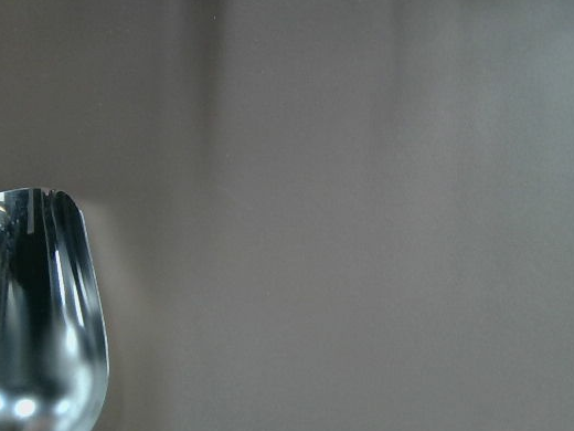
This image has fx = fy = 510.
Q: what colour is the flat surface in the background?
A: brownish grey
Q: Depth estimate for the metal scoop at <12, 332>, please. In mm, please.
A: Its depth is about 264 mm.
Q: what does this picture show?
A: a shiny, rounded metal object sticks in from the left edge over a plain grey surface.
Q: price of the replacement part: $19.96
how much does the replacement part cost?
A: the replacement part costs $19.96.
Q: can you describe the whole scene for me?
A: most of the view is a plain, empty grey surface with soft shadows and a lighter patch towards the upper right. at the lower left, part of a shiny silver metal piece with a rounded end comes into view, with bright reflections on it.
